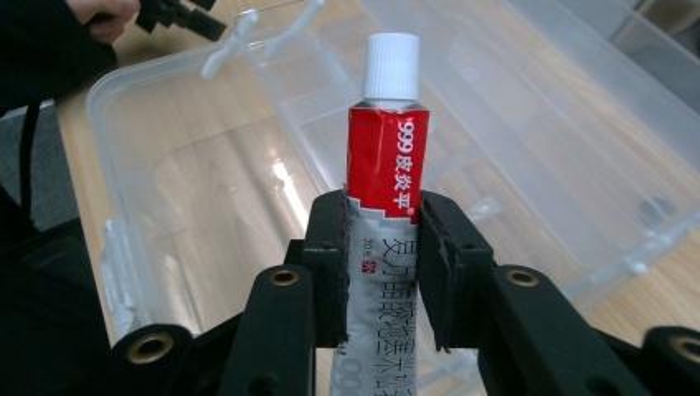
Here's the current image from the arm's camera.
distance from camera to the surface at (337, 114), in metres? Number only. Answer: 0.414
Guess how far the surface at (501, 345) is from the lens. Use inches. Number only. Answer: 2.6
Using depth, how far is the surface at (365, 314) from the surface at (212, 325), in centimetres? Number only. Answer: 24.1
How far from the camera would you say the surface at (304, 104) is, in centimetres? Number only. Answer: 41.8
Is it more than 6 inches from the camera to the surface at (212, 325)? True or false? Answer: true
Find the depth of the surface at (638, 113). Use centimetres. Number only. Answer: 44.9
